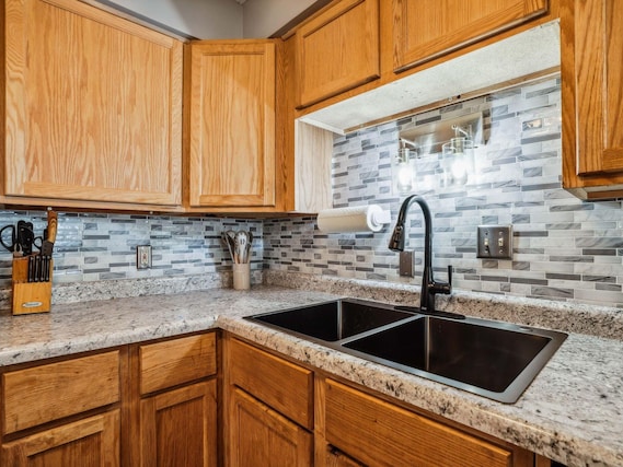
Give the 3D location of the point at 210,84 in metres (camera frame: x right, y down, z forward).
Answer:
(-0.45, -0.66, 1.58)

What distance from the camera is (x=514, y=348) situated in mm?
977

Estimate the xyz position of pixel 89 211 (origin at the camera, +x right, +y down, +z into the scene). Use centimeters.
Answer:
(-95, -9, 153)

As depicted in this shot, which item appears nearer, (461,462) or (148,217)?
(461,462)

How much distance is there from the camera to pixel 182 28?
66.7 inches

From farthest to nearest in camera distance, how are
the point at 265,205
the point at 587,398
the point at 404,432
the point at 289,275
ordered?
the point at 289,275, the point at 265,205, the point at 404,432, the point at 587,398

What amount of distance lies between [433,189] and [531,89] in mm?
451

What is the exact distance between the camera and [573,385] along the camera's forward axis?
64 cm

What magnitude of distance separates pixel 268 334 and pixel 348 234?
2.49 feet

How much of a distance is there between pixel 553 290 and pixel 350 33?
3.64 ft

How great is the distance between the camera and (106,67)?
1.38 meters

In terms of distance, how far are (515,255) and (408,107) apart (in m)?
0.69

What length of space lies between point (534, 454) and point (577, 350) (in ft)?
1.36

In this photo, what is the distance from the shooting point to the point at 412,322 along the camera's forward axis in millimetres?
1146

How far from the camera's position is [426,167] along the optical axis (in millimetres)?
1381

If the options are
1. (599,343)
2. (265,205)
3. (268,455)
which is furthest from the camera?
(265,205)

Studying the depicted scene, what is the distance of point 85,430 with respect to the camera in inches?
41.1

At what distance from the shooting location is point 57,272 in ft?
4.95

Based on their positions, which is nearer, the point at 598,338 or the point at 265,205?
the point at 598,338

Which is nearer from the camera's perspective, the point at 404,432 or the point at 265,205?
the point at 404,432

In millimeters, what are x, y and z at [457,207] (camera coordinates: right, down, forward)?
(539, -97, 1278)

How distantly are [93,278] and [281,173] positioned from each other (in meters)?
0.96

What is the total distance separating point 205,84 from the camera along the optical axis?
5.17 feet
